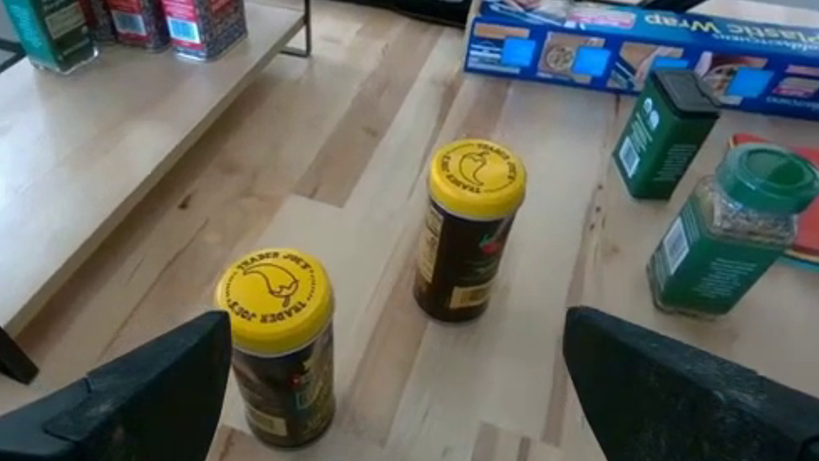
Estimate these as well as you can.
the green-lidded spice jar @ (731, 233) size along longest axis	11.0 cm
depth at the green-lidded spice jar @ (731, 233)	28.7 cm
